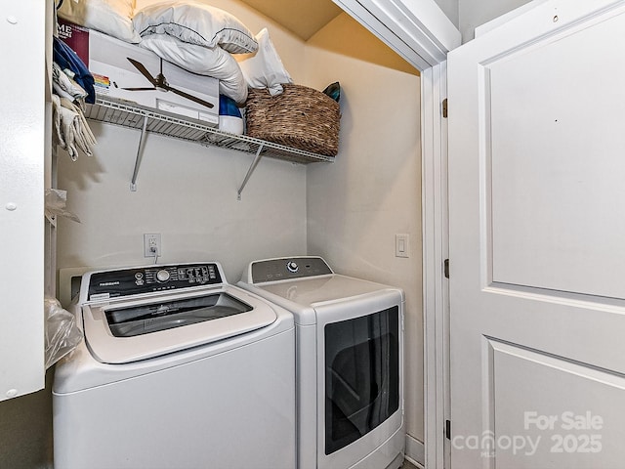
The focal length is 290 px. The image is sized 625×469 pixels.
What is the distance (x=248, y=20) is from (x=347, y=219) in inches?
57.7

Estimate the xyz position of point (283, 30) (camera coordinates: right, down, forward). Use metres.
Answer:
(-0.21, -1.48, 2.12)

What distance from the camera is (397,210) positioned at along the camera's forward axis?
167 centimetres

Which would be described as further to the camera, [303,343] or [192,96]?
[192,96]

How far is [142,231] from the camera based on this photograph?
156 centimetres

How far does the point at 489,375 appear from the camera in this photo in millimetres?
1208

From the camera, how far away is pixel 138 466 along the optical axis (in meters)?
0.78

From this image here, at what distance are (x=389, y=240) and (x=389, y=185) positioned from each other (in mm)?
328

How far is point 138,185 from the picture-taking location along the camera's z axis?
1550mm

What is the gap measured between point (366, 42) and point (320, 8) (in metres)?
0.42

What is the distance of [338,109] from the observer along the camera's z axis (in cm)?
190

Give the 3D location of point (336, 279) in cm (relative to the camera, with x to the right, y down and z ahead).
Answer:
(15, 28, 178)

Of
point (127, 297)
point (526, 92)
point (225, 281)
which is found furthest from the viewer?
point (225, 281)

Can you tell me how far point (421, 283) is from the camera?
1.55m

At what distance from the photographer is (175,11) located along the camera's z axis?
122cm

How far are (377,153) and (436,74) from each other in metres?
0.50

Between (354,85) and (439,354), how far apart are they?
5.46ft

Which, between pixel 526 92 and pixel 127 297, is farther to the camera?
pixel 127 297

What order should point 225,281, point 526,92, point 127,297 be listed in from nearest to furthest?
point 526,92, point 127,297, point 225,281

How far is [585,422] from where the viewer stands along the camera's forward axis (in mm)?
984

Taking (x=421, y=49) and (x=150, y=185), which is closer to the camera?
(x=421, y=49)

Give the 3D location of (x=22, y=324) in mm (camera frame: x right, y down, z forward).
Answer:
(-543, 169, 545)

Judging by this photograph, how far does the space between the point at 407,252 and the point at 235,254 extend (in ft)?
3.48
